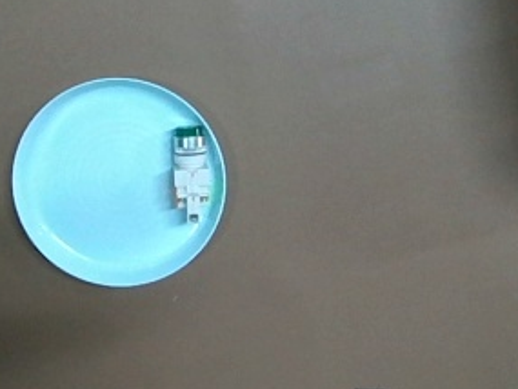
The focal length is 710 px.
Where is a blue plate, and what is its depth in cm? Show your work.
Position in the image: (86, 182)
Edges: (11, 183), (226, 183)
Size in the image = 226 - 11 = 215 px
Physical size: about 18.7 cm
Depth = focal length * physical size / size in the image = 710 * 18.7 / 215 = 61.8 cm
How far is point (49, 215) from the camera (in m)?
0.626
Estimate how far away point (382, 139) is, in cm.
62.2
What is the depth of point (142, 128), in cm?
61.7
